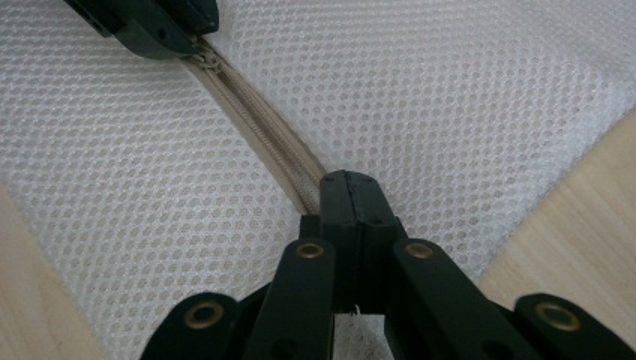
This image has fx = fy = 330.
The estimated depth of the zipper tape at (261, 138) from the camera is 4.4 in.
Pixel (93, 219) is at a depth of 4.6 in.
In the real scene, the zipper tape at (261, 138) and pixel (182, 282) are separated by 2.1 in, point to point.
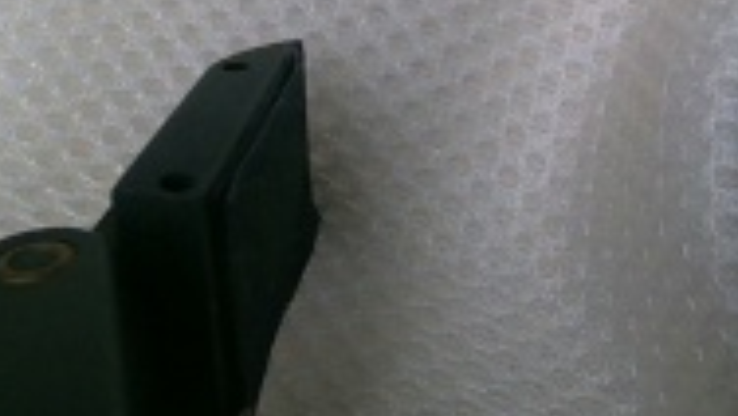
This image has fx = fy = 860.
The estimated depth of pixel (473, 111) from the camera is 4.2 in.
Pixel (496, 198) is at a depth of 4.2 in.
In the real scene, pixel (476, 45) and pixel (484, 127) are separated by 0.4 in, point to point.
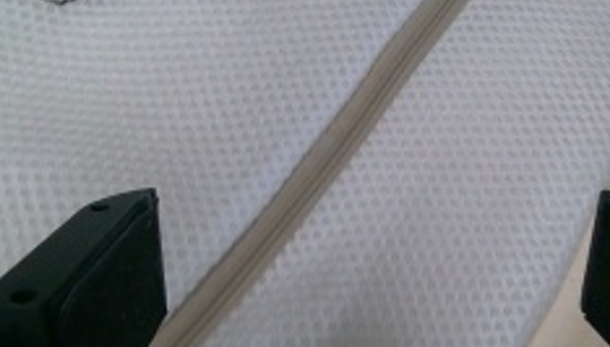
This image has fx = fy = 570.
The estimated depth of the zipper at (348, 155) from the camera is 7.1 in.
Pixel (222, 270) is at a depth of 6.5 in.
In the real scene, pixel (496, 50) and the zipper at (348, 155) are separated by 2.6 in, point to point.
